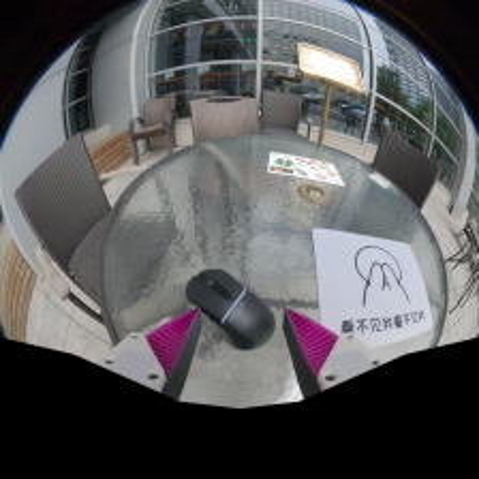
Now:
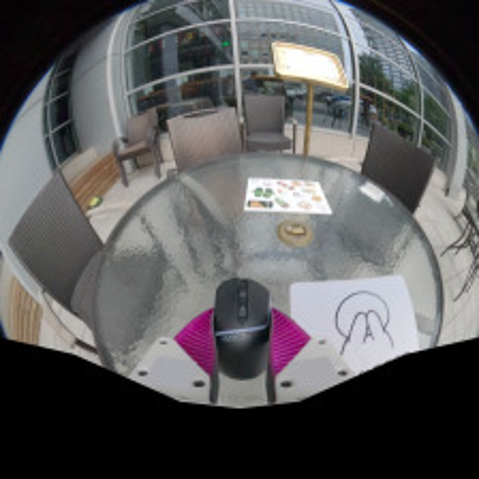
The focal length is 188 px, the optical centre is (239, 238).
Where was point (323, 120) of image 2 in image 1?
[336, 126]
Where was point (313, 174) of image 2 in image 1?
[328, 158]
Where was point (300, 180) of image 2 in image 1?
[317, 160]
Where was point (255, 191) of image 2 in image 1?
[276, 160]
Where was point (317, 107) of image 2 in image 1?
[332, 113]
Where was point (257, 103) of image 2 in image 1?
[276, 99]
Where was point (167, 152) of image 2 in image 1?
[181, 138]
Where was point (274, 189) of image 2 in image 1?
[294, 161]
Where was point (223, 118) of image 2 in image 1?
[244, 107]
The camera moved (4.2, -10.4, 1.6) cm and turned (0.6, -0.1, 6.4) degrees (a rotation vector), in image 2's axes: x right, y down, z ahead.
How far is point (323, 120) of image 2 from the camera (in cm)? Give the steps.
Match in image 1: (336, 126)
Lens distortion: too large to triangulate
Depth ≈ 228.5 cm
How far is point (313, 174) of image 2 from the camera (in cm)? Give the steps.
Match in image 1: (328, 158)
Lens distortion: too large to triangulate
Depth ≈ 55.6 cm
